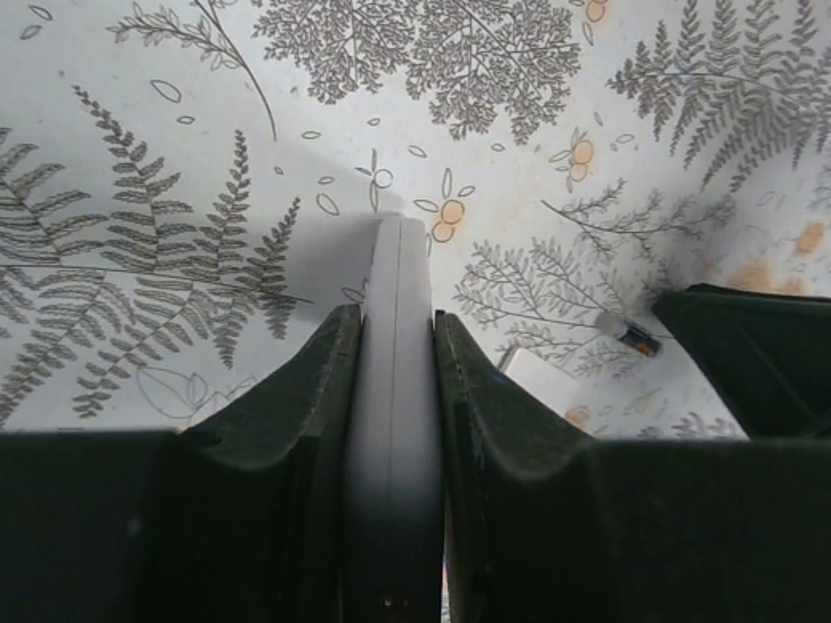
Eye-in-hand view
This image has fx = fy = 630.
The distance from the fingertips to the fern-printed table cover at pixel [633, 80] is 158 mm.
